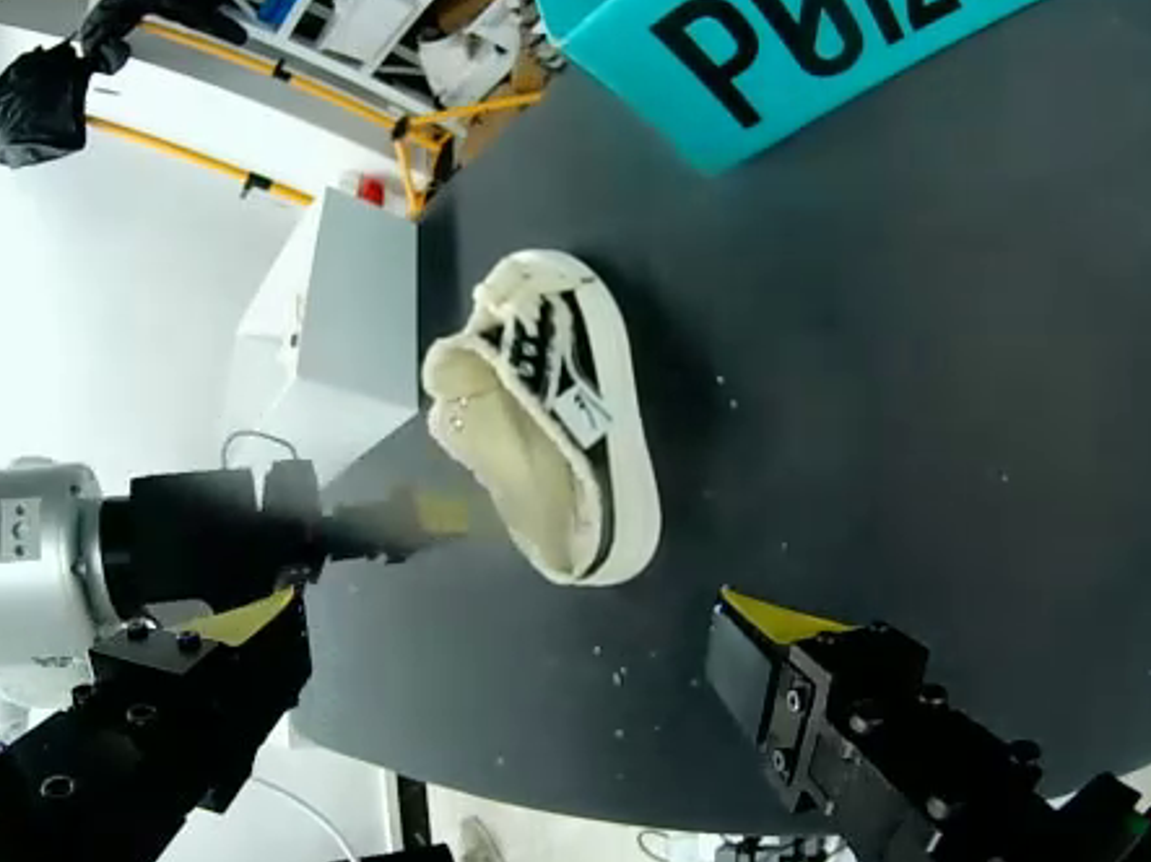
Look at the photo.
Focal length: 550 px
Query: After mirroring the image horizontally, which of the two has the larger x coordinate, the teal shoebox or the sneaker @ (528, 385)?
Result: The sneaker
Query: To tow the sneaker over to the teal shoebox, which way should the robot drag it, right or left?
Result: Right
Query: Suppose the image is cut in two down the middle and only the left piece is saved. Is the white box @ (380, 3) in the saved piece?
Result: Yes
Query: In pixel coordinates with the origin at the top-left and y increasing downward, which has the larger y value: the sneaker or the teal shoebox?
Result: The sneaker
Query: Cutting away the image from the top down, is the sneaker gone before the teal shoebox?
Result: No
